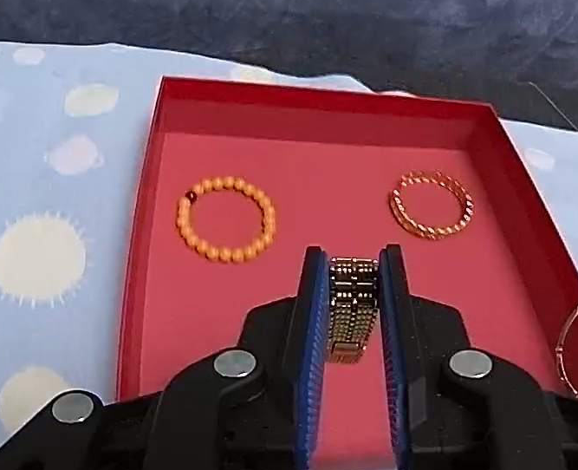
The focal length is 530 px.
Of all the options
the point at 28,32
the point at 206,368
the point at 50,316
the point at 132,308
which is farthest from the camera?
the point at 28,32

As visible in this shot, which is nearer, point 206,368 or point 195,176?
point 206,368

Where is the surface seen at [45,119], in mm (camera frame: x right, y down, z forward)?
(-183, -77, 361)

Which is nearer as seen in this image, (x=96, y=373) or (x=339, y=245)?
(x=96, y=373)

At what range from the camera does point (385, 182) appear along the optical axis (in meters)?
0.37

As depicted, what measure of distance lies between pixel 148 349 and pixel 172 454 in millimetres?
218

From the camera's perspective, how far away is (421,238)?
0.34m

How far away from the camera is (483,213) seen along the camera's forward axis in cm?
36.2

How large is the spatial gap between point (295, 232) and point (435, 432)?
26.5 cm

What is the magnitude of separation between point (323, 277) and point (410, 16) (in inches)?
32.66

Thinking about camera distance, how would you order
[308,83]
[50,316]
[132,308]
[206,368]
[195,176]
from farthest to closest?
1. [308,83]
2. [195,176]
3. [50,316]
4. [132,308]
5. [206,368]

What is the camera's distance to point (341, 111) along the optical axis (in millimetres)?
364

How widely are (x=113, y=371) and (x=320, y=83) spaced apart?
28.6cm

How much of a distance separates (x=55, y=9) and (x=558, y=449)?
2.875 feet

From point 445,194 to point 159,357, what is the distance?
0.23 m

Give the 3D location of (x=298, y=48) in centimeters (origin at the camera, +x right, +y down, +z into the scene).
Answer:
(1.3, -30.5, 84.4)

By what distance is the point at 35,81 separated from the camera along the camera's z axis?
15.13 inches

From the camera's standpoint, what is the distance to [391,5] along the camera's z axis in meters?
0.81

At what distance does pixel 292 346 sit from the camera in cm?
8.5

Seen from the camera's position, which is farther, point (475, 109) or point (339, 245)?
point (475, 109)

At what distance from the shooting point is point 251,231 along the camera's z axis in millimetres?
326

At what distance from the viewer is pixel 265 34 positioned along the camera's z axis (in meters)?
0.82

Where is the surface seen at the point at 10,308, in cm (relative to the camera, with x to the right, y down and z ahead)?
(-15.4, 4.7, 26.8)
